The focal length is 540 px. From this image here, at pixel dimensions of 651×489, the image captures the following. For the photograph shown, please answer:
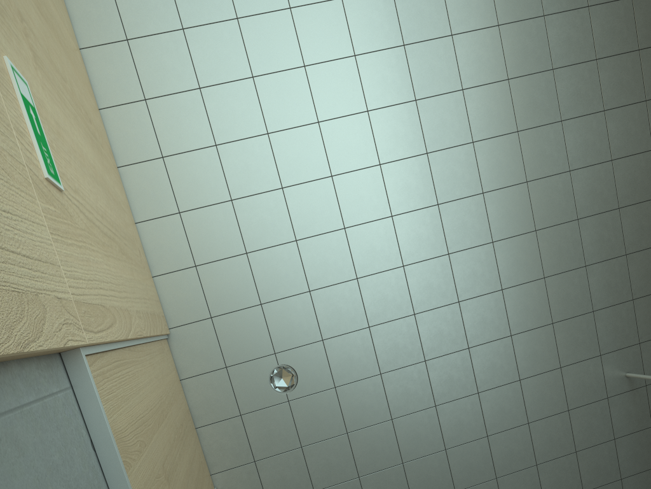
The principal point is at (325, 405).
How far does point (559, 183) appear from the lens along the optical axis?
3658 mm

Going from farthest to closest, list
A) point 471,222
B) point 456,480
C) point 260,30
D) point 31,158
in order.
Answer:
point 456,480 → point 471,222 → point 260,30 → point 31,158

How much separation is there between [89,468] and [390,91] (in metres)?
3.10

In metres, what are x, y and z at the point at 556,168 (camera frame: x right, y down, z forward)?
(1.56, -1.60, 3.64)

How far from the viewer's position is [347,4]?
326cm

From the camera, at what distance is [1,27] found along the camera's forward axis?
4.73 ft

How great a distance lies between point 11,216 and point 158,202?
2.34 m

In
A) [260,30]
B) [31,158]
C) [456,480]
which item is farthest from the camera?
[456,480]

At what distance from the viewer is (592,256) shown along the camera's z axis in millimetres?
3778

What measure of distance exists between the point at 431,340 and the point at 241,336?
1.28 meters

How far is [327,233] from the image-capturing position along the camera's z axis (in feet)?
11.3

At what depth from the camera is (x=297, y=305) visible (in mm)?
3465

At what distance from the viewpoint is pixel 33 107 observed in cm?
149

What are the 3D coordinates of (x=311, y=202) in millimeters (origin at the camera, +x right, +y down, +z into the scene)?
(-86, -1279, 3387)

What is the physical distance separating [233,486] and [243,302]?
119cm

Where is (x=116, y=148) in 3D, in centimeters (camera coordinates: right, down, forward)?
(-122, -150, 315)

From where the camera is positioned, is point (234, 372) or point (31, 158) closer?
point (31, 158)

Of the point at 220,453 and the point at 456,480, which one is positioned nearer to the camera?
the point at 220,453

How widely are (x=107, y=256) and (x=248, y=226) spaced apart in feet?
4.88

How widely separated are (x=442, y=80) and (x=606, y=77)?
1159 millimetres

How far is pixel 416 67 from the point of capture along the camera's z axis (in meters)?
3.38

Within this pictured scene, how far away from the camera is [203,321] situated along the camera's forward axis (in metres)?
3.38

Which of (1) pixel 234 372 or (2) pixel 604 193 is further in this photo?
(2) pixel 604 193
